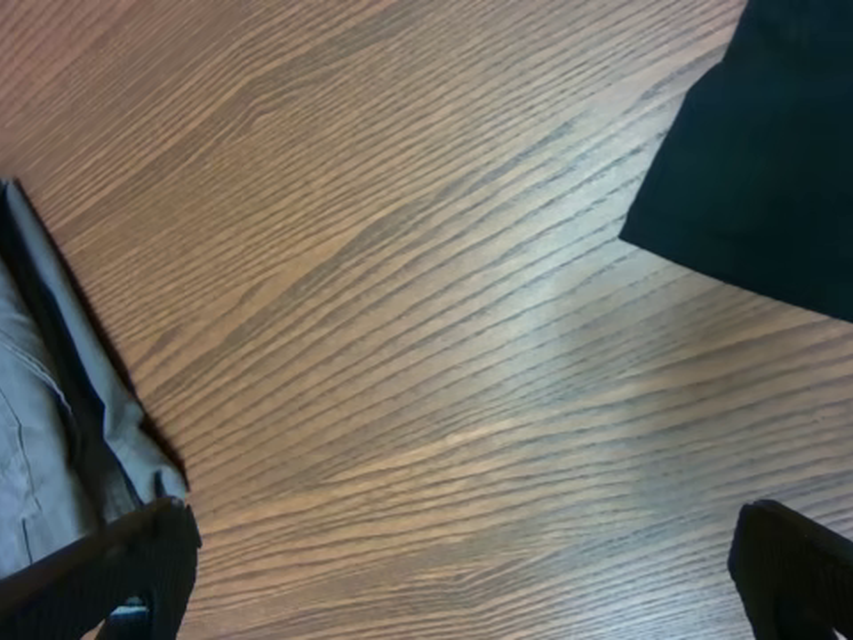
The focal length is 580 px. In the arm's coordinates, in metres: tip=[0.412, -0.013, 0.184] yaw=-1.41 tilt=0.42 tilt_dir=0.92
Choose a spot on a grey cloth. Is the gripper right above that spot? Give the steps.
Grey cloth: pixel (32, 461)
Where the gripper would land: (582, 341)
Offset right in the image ≈ -0.375 m
Offset up in the image ≈ -0.107 m
Image right, in the arm's axes = (cos(yaw), sin(yaw)) = (cos(-1.41), sin(-1.41)) = (0.160, -0.987)
Image up, in the arm's axes = (-sin(yaw), cos(yaw)) = (0.987, 0.160)
Move = offset right · image right + offset up · image up = -0.375 · (0.160, -0.987) + (-0.107) · (0.987, 0.160) = (-0.166, 0.353) m
New position = tip + move = (0.412, -0.013) + (-0.166, 0.353) = (0.246, 0.340) m
Length of the move = √((-0.166)² + 0.353²) = 0.390 m
Lined up (within 0.02 m)? 0.390 ≥ 0.02, so no
